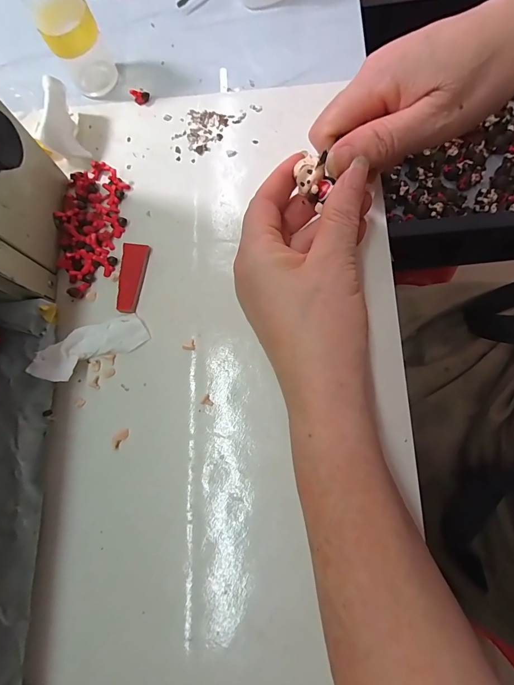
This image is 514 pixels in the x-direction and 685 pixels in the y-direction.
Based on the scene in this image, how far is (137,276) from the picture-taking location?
242mm

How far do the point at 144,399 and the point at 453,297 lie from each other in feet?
1.08

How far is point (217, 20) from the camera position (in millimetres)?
296

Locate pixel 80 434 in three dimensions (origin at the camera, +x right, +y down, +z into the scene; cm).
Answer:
(-11.3, 5.9, 22.4)

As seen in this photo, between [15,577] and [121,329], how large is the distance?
0.15 m

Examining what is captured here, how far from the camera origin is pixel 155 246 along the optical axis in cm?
25.2

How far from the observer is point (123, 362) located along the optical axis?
235 millimetres

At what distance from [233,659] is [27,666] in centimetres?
11.2

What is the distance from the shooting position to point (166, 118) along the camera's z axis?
0.908ft

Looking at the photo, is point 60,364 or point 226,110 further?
point 226,110

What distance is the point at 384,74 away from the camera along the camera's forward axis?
0.586 feet

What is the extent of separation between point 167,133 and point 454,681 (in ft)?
1.16

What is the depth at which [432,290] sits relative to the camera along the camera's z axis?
38.4 centimetres

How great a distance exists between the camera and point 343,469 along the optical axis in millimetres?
146

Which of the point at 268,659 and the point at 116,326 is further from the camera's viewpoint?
the point at 116,326

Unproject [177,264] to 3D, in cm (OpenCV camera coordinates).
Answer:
(-5.7, -5.5, 24.8)

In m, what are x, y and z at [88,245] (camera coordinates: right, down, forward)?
(-0.120, -0.069, 0.249)

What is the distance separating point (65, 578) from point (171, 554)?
0.06 metres

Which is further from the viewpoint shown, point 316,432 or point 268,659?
point 268,659

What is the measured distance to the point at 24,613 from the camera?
195 mm

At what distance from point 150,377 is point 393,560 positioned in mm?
169

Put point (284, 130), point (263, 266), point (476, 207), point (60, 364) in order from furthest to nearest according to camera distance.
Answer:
point (476, 207) > point (284, 130) > point (60, 364) > point (263, 266)

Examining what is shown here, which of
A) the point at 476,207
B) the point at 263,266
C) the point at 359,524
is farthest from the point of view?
the point at 476,207
